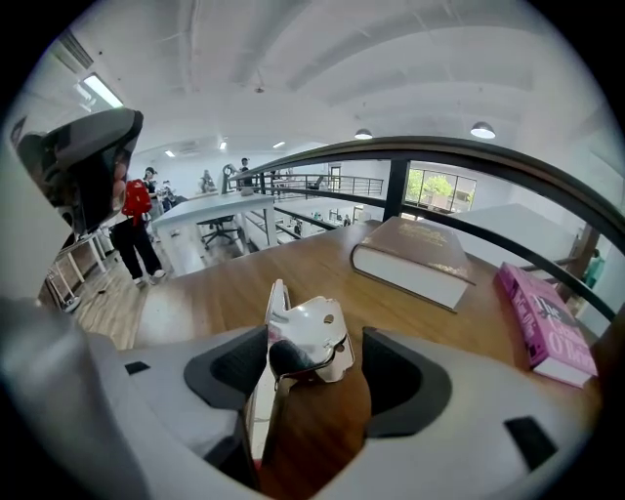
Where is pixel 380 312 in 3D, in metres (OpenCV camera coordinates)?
(0.081, 0.073, 0.160)

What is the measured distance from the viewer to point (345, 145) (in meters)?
0.538

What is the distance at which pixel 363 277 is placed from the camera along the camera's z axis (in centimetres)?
22.3

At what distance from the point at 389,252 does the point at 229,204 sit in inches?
37.77

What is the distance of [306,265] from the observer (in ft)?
0.858

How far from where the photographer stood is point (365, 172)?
633.4 cm

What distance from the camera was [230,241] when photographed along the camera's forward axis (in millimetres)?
2078

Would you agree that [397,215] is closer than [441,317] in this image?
No

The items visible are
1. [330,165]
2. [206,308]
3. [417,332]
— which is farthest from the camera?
[330,165]

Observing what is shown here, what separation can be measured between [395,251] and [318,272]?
0.123 m

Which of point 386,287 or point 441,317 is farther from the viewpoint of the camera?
point 386,287

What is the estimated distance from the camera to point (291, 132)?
3561 millimetres

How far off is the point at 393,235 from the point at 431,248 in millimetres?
69

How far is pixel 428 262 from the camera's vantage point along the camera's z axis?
164 mm

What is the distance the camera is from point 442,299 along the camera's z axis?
0.152m

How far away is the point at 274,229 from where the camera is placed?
45.64 inches

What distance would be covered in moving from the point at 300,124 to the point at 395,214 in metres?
4.754

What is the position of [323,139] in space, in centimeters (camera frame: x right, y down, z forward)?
(34.8, -367.5, 410.7)

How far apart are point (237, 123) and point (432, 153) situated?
14.744 feet

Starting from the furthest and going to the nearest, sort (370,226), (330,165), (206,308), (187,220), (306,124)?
1. (330,165)
2. (306,124)
3. (187,220)
4. (370,226)
5. (206,308)

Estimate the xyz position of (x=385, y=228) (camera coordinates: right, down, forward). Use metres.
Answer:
(0.148, -0.048, 0.281)

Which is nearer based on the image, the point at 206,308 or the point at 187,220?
the point at 206,308

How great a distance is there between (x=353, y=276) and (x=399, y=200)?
1.327 ft
